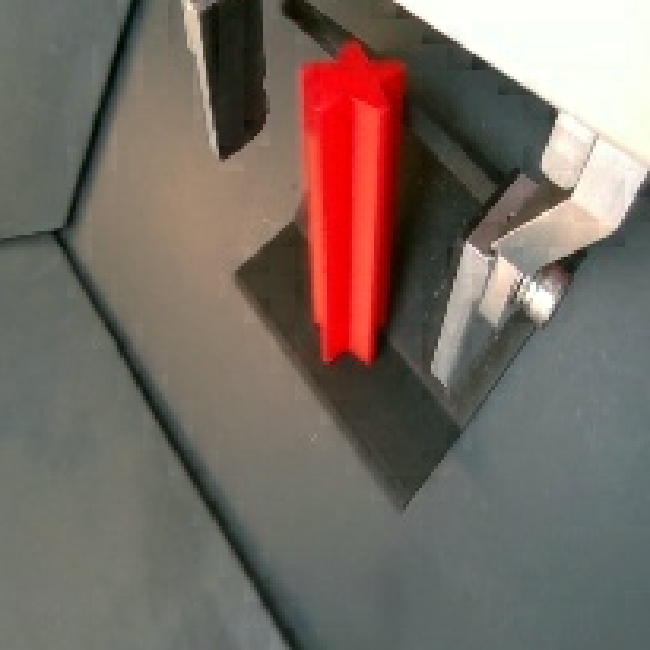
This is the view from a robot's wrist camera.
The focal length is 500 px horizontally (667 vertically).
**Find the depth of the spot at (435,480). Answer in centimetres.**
Its depth is about 24.4 cm.

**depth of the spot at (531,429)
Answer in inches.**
The camera is 8.6 in from the spot at (531,429).

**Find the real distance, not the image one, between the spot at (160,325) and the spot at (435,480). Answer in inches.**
Estimated: 8.0 in.

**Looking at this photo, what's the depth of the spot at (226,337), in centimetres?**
Its depth is about 30.8 cm.

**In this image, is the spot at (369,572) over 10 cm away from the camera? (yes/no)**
Yes

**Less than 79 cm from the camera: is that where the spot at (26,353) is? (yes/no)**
Yes

